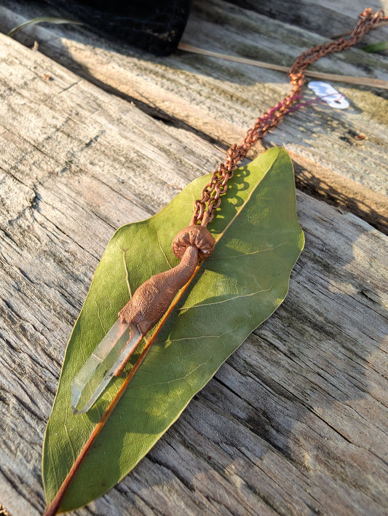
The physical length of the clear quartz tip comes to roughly 1.0 inches.
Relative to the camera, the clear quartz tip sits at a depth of 5.2 inches.
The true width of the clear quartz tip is 0.3 inches.
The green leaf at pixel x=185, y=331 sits 5.6 inches from the camera.
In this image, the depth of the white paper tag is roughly 8.3 inches.
